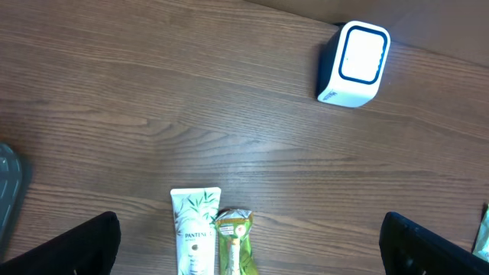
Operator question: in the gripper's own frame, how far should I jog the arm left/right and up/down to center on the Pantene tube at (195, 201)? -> Move the gripper 7.6 centimetres to the left and 18.0 centimetres down.
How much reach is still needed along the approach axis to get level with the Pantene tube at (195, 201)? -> I'd say 22.7 centimetres.
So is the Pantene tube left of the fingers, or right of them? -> Going by the photo, left.
